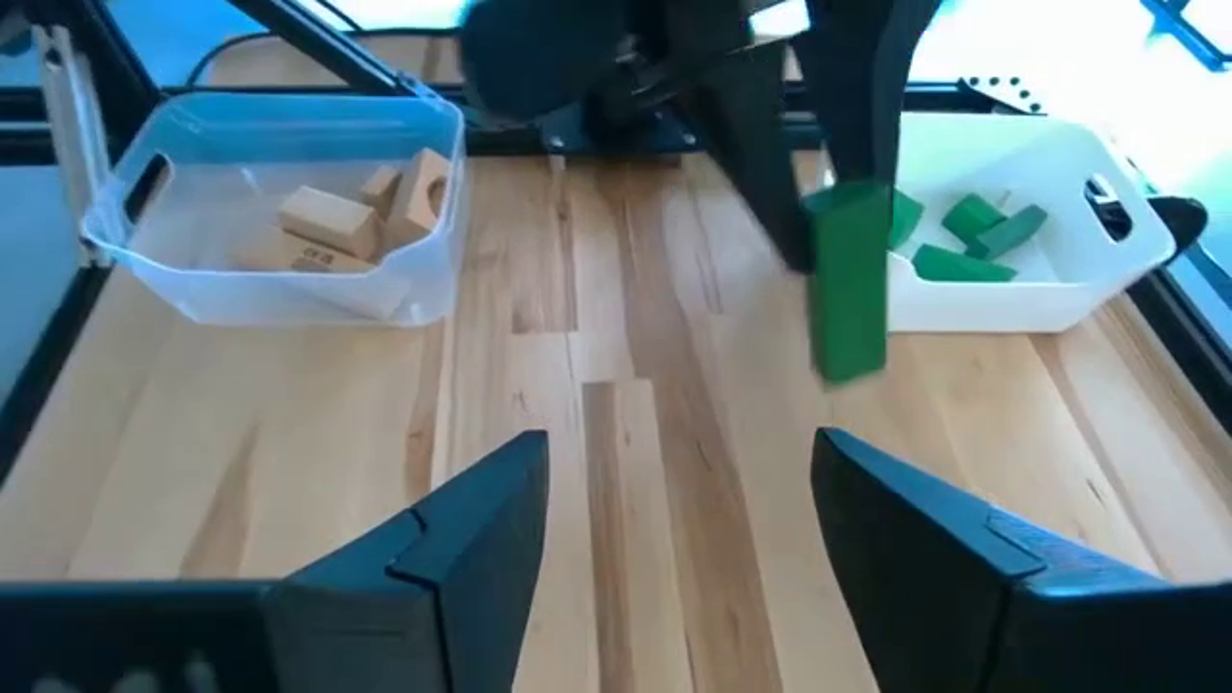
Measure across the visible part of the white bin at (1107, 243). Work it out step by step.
Physical size ~ 15.7 cm
Edge pixels: (1031, 116), (1031, 332)
Size in the image = 332 - 116 = 216 px
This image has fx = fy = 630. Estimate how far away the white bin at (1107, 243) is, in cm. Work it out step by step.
Distance = focal length * physical size / size in the image = 630 * 15.7 / 216 = 45.8 cm
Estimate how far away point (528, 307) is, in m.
0.43
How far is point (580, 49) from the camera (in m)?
0.15
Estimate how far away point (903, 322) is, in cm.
42.0
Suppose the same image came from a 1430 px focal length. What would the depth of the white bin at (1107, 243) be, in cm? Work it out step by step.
Distance = focal length * physical size / size in the image = 1430 * 15.7 / 216 = 103.9 cm
